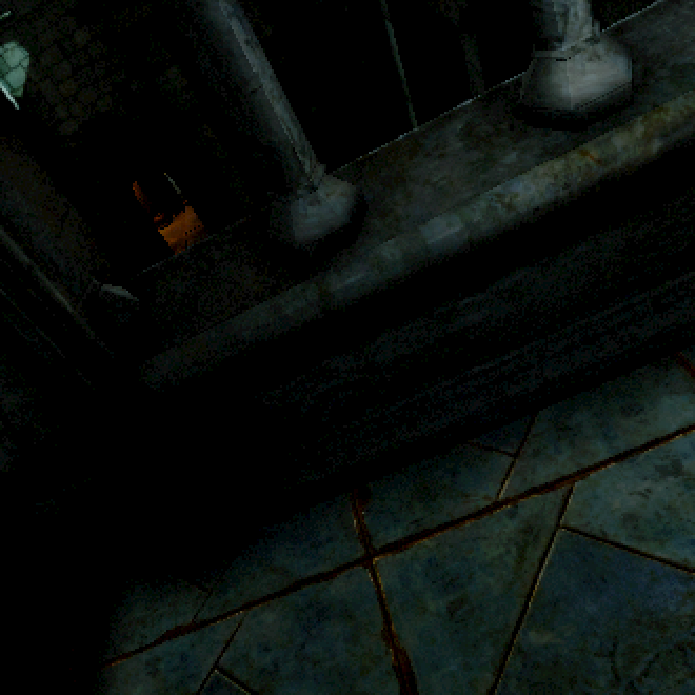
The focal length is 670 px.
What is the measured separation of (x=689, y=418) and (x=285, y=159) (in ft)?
5.50

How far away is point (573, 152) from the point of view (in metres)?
2.20

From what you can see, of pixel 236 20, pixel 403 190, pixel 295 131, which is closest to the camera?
pixel 236 20

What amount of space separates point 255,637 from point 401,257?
60.0 inches

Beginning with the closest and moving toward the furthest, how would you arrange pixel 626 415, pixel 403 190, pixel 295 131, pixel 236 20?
pixel 236 20 → pixel 295 131 → pixel 403 190 → pixel 626 415

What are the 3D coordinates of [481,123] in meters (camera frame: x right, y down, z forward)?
(0.48, -0.84, 2.55)

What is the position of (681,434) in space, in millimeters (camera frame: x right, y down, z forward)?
(1138, 298, 2502)

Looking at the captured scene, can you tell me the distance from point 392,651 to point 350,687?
0.18 metres

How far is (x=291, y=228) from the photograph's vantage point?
2306 millimetres

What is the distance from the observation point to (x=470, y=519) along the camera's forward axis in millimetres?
2575

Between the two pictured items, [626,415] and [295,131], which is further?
[626,415]

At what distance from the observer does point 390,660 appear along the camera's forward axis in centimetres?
233

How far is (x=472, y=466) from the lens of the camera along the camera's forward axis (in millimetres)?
2724

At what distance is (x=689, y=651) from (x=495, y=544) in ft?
2.08

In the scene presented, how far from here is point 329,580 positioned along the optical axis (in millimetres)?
2615

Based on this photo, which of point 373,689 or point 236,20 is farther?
point 373,689

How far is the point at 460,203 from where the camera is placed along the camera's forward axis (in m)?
2.26

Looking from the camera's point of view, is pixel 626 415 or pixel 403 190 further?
pixel 626 415

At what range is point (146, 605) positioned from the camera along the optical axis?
2853 millimetres

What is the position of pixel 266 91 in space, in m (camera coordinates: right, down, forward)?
(-0.26, -0.79, 2.04)

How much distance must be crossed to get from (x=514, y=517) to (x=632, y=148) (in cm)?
130

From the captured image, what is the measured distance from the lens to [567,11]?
82.7 inches
